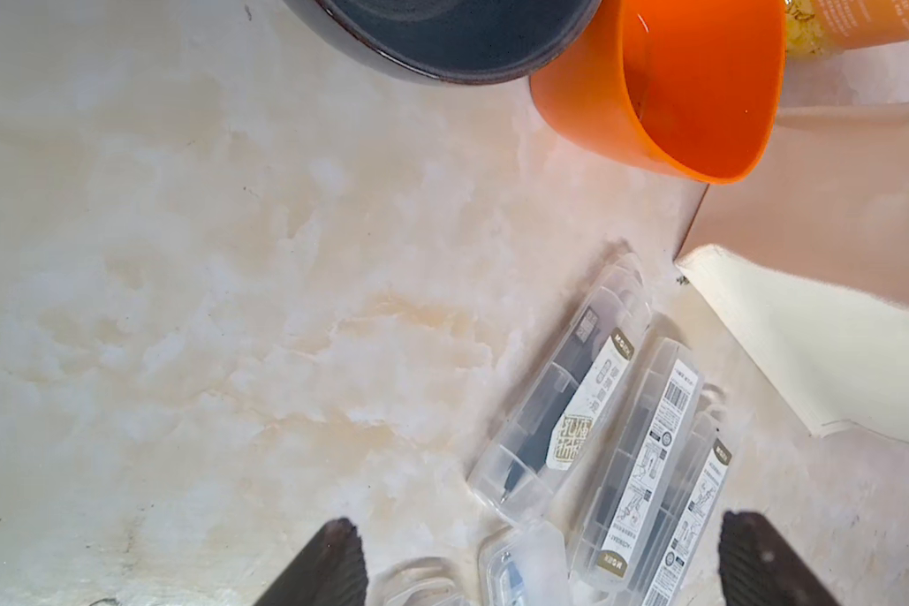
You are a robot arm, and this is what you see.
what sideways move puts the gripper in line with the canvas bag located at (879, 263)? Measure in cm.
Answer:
Right: 16.4 cm
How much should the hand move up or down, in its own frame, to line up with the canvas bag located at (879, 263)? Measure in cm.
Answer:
Down: 5.6 cm
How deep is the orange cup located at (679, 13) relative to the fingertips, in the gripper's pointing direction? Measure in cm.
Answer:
Approximately 26.3 cm
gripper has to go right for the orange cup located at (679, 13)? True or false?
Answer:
True
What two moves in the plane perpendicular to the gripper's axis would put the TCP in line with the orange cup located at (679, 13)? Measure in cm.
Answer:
Right: 7.6 cm / up: 3.9 cm
